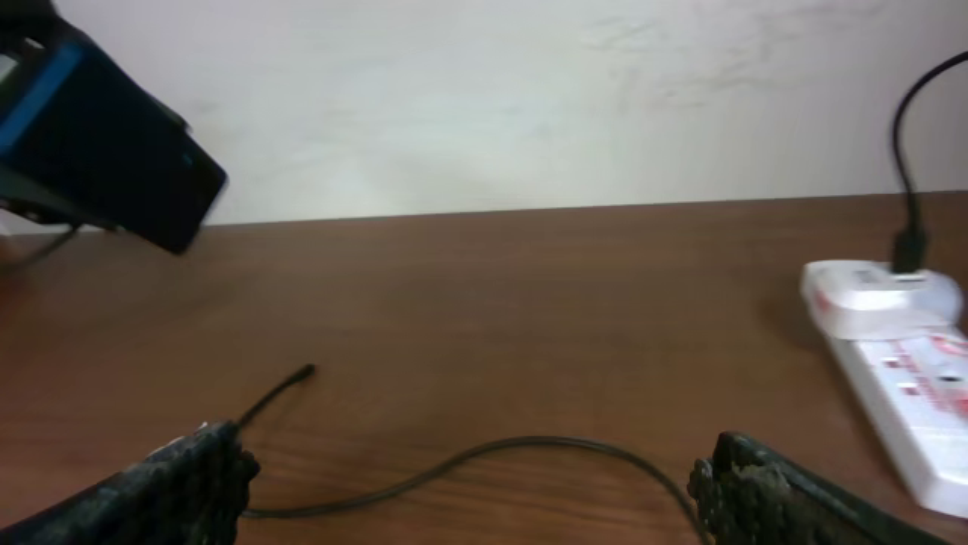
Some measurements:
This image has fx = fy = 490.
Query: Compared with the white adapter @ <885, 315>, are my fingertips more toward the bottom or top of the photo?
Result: bottom
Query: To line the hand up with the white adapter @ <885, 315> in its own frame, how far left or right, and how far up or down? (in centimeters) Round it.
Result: 25 cm right; 8 cm down
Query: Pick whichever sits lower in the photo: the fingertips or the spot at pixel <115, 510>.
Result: the spot at pixel <115, 510>
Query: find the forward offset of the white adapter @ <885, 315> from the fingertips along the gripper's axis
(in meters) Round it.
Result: 0.19 m
